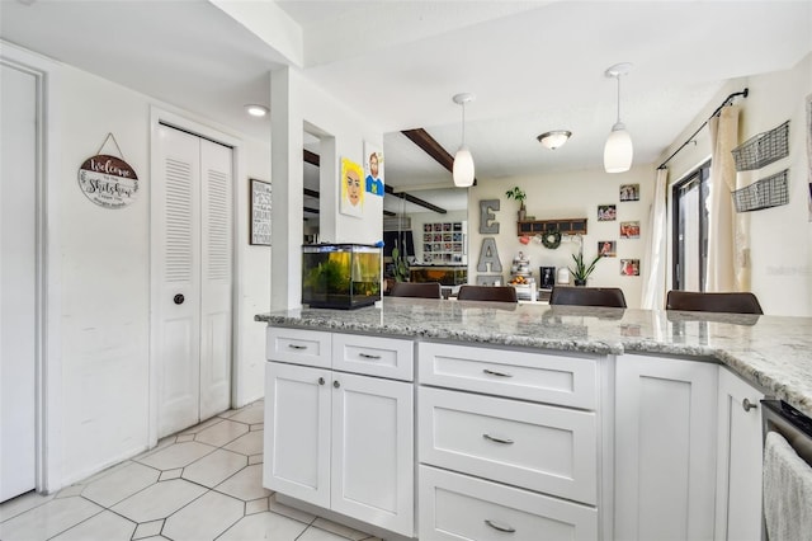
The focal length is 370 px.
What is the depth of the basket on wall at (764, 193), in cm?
200.8
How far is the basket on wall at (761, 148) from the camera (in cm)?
201.4
